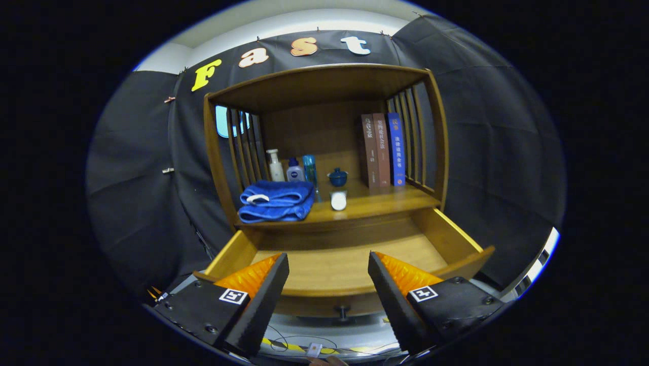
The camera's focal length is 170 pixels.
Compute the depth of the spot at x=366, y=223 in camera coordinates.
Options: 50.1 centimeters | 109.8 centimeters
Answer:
50.1 centimeters
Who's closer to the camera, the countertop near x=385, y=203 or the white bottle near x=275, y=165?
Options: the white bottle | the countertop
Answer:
the countertop
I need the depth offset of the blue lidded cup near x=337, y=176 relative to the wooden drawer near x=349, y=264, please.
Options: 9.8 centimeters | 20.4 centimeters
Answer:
20.4 centimeters
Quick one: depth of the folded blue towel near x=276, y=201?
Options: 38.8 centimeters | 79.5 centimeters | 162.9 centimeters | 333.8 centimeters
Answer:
38.8 centimeters
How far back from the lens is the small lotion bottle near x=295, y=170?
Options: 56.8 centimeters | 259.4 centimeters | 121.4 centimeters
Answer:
56.8 centimeters
